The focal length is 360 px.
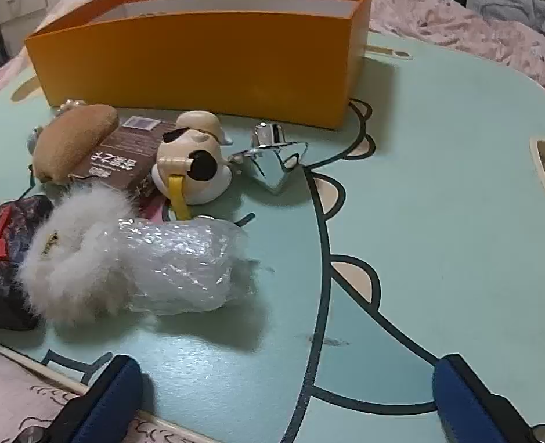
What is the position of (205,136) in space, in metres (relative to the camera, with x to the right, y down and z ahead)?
(-0.028, -0.035, 0.143)

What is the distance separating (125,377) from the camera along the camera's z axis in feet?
0.312

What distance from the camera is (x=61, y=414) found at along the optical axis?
0.231 feet

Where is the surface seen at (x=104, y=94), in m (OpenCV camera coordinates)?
(-0.118, -0.091, 0.222)

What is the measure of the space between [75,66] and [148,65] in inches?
2.61

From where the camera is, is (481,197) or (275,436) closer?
(275,436)

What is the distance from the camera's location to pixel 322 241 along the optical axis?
14.7 cm

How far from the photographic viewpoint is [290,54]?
0.166 meters

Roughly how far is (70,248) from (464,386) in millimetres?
137

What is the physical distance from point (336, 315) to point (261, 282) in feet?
0.102

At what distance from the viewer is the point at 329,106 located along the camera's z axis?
0.185 m

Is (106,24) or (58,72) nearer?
(106,24)

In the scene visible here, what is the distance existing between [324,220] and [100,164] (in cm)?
10.8

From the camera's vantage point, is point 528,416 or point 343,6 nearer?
point 528,416

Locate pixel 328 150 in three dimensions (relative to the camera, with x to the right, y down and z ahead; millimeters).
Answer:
(29, -38, 186)

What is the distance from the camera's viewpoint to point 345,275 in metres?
0.135

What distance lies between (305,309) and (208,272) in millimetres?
39

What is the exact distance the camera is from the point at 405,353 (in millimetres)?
113

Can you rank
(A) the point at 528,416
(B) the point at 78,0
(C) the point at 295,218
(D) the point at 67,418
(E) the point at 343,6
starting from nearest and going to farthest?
(D) the point at 67,418 → (A) the point at 528,416 → (C) the point at 295,218 → (E) the point at 343,6 → (B) the point at 78,0

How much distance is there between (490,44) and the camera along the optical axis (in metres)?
0.669

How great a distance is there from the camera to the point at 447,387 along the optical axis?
9.1 cm

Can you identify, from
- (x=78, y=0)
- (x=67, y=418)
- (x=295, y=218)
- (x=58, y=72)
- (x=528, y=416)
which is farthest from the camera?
(x=78, y=0)

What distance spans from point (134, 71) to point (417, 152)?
0.176 metres
